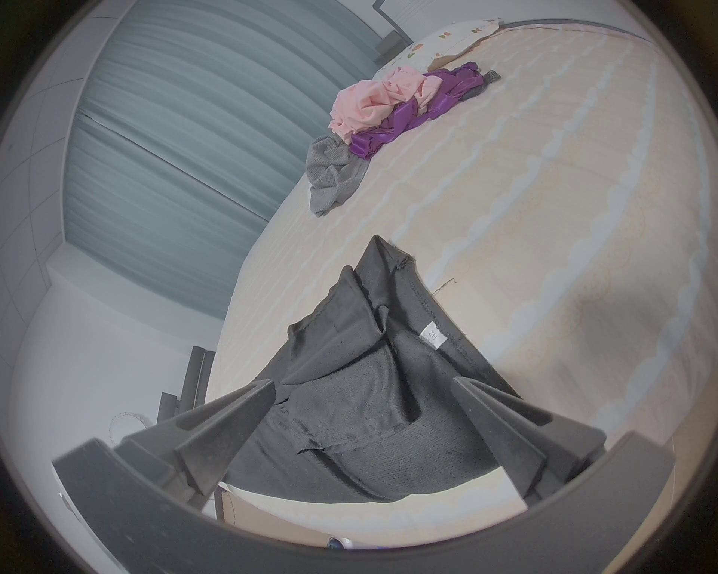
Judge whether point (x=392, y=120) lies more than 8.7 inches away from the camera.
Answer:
yes
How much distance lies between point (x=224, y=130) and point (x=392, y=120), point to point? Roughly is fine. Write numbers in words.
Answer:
fifty-nine inches
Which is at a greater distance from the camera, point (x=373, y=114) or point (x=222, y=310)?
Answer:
point (x=222, y=310)
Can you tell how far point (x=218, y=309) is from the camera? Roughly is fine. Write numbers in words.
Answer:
eighty-seven inches
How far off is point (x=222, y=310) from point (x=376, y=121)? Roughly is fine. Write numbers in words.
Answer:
one hundred seven inches
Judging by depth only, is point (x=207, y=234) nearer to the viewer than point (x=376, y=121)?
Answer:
no
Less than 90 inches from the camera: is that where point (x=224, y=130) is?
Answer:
yes
